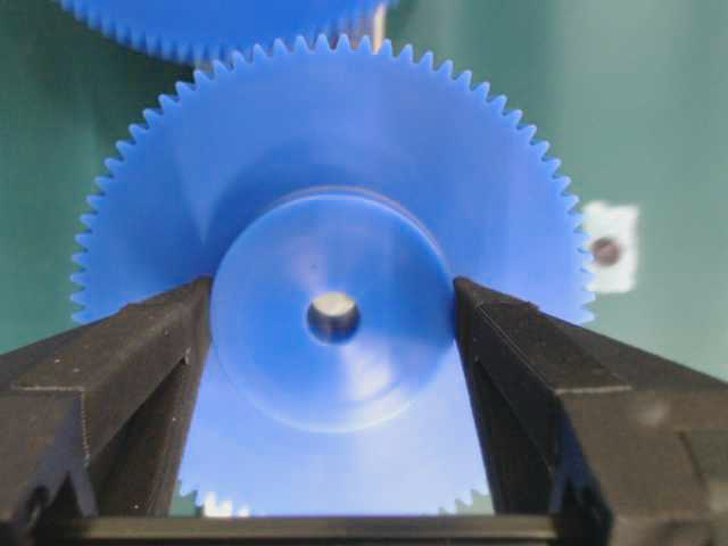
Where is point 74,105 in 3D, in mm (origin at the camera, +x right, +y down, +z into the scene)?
(-101, -60, 264)

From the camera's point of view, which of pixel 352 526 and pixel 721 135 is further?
pixel 721 135

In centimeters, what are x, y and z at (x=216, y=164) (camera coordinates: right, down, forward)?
(-2.9, -2.3, 16.0)

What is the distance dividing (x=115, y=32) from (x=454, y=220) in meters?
0.116

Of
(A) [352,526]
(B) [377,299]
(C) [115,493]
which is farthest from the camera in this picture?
(B) [377,299]

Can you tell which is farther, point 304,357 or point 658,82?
point 658,82

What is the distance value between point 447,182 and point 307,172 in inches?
1.23

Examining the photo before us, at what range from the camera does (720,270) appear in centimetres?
25.3

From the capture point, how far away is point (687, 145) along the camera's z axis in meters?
0.250

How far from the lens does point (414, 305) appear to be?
6.18 inches

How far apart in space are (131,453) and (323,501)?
5.7 cm

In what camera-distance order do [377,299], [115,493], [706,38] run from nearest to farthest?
[115,493] → [377,299] → [706,38]

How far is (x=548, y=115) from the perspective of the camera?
250mm

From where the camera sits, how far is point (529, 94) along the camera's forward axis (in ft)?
0.820

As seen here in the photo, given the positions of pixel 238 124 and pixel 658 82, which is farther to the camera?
pixel 658 82

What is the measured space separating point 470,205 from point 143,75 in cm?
15.2

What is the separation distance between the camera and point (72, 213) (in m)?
0.266

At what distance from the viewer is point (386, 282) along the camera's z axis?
0.156 meters

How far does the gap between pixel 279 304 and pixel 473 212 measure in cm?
4.8

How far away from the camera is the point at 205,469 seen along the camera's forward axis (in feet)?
0.551

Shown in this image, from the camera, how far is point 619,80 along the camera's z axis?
0.249 meters

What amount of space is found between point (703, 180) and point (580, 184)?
43 mm

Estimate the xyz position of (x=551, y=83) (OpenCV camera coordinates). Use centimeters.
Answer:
(6.9, -6.4, 25.0)
